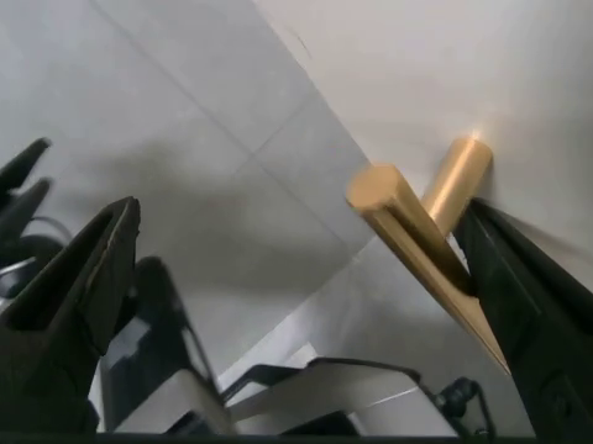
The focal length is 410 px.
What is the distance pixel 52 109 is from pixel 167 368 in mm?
453

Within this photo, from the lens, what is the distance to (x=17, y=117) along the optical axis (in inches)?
24.05

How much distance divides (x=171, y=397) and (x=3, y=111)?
1.690ft

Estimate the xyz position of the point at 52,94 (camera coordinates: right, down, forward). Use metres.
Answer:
(-0.389, -0.205, 0.614)

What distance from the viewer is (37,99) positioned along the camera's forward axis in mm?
610

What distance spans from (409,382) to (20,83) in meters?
0.712

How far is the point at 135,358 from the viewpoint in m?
0.545

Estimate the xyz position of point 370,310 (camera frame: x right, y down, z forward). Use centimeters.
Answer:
(15.7, 19.0, 88.4)

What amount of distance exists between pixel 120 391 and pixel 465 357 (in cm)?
57.3

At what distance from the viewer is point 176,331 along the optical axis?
568mm

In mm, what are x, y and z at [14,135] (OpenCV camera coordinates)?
(-458, -142, 620)

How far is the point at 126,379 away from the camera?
1.714 feet

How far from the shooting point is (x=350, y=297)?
3.040ft

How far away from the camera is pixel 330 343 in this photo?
0.907 m

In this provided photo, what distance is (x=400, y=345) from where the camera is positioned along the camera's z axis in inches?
31.87

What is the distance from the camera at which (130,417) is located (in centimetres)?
46.8
